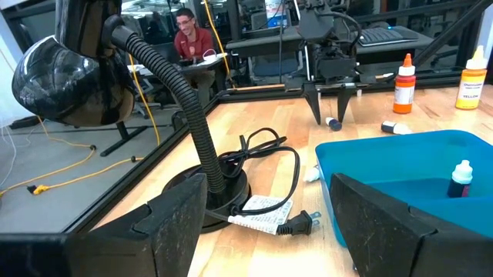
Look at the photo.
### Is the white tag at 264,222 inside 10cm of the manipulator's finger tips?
No.

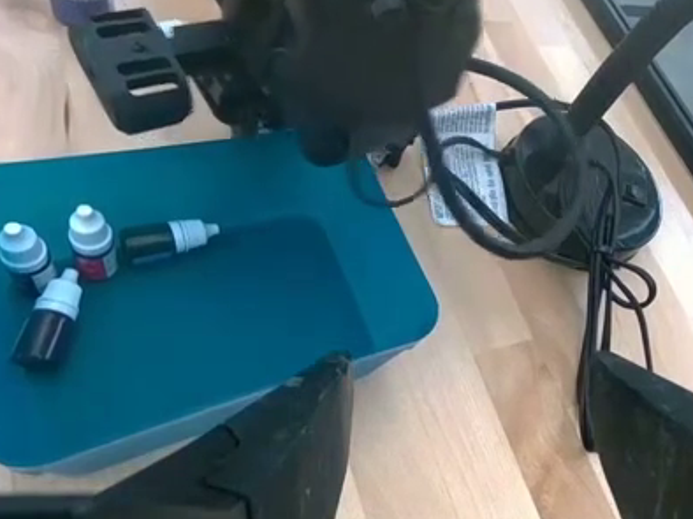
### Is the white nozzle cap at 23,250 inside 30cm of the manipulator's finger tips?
Yes.

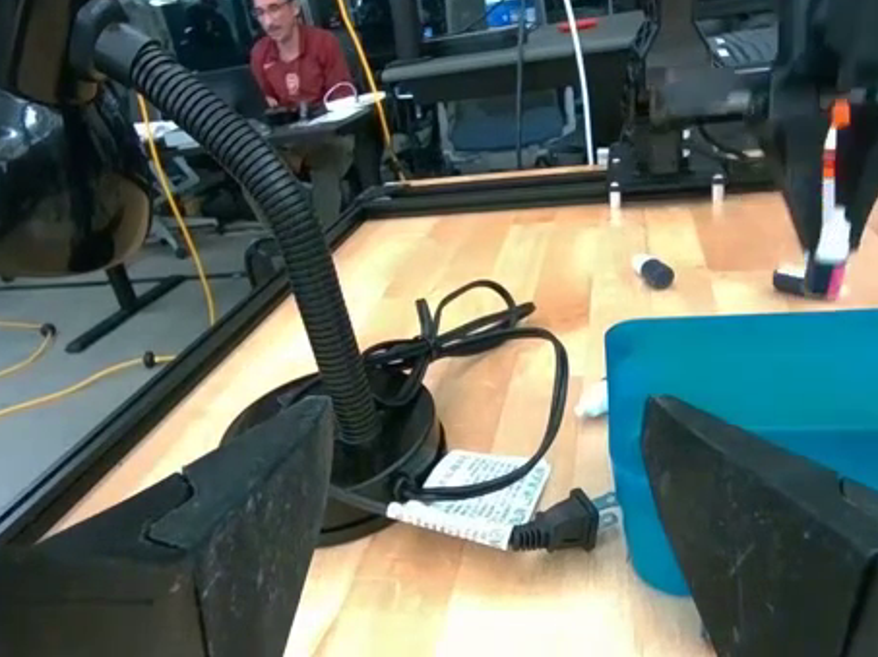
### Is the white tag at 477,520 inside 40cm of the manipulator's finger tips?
Yes.

